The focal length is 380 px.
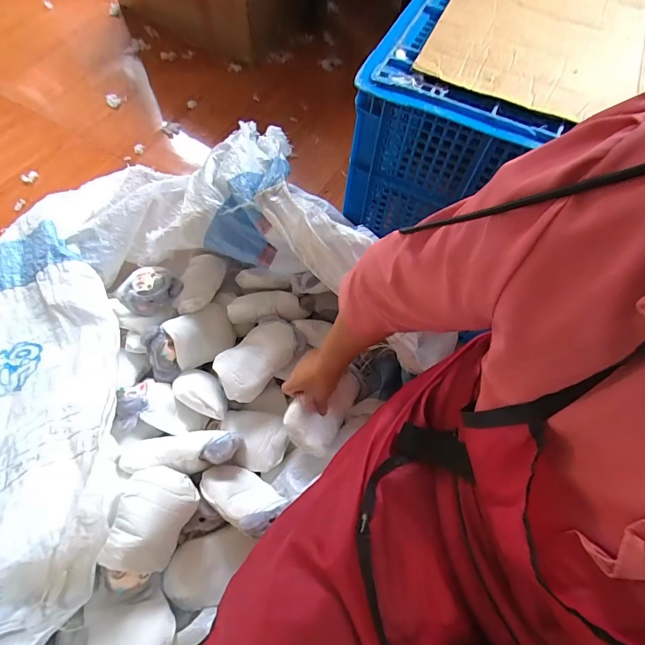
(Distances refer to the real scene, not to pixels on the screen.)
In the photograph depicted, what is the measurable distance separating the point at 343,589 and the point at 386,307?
27.6 centimetres

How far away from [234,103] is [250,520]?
128.4cm

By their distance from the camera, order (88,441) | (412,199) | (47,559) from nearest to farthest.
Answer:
(47,559) → (88,441) → (412,199)

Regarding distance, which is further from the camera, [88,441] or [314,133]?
[314,133]

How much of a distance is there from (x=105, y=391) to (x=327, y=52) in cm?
144.0

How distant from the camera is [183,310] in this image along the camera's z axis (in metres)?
0.77

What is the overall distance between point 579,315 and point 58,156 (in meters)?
1.35

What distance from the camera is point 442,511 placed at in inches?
14.93

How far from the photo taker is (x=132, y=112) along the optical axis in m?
1.20

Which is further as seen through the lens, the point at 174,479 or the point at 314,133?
the point at 314,133

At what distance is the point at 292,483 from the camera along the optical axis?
2.109 ft

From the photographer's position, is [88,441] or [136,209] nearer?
[88,441]

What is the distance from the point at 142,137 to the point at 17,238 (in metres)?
0.58

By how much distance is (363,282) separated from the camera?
446 mm

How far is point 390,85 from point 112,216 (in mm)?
598

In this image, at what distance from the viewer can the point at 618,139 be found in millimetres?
185

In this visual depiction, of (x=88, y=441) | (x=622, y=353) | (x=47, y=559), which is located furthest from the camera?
(x=88, y=441)

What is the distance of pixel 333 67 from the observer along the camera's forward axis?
1.34 metres

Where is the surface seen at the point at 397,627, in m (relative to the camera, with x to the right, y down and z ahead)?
(0.068, 0.276, 0.344)

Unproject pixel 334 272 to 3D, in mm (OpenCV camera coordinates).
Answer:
(18, -76, 586)

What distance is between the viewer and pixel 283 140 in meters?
0.78

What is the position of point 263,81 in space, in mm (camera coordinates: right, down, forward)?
(-205, -838, 1324)

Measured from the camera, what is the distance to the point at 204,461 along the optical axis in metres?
0.63
